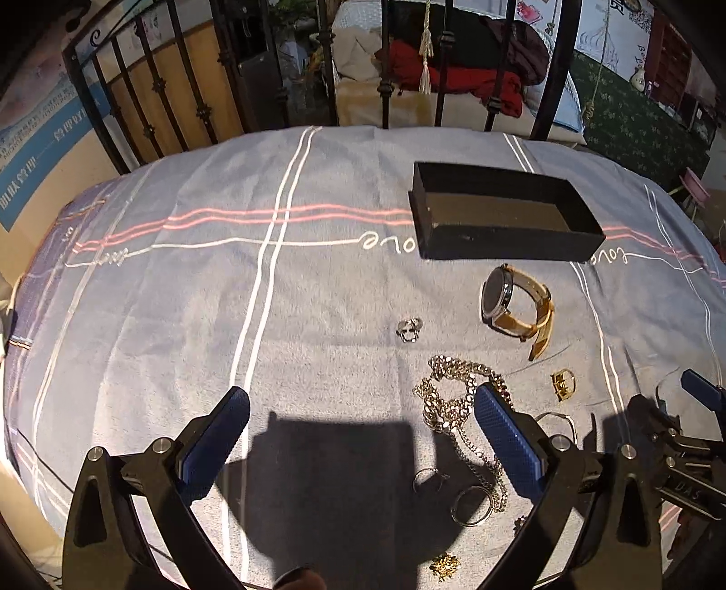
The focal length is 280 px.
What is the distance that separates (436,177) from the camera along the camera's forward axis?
0.260m

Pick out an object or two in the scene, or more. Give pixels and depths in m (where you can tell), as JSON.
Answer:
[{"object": "tan-strap watch", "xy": [517, 304], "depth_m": 0.211}, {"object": "empty black box", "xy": [504, 218], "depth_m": 0.261}, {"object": "striped grey cloth", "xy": [272, 295], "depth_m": 0.218}, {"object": "gold ring", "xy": [564, 384]}, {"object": "small silver ring", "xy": [409, 328]}, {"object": "black iron railing", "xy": [386, 68], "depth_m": 0.815}]

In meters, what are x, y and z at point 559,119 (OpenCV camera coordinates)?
(0.770, -0.730, 0.691)

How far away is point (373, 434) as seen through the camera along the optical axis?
16.4cm

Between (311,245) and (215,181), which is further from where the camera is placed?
(215,181)

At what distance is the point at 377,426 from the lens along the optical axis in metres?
0.166

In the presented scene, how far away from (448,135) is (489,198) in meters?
0.139

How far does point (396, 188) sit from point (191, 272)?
0.227 metres

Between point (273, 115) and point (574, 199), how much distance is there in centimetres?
123.3

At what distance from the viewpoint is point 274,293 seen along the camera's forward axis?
0.719 ft

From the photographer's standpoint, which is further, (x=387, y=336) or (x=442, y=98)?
(x=442, y=98)

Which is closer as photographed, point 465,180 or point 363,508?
point 363,508

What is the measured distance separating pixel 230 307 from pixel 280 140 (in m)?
0.275

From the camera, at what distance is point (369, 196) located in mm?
272

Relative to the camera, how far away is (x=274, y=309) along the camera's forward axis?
0.212m

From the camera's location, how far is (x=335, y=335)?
0.659ft

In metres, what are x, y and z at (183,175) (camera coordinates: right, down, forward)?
(-0.266, -0.196, 0.319)

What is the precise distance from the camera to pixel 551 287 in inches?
8.54
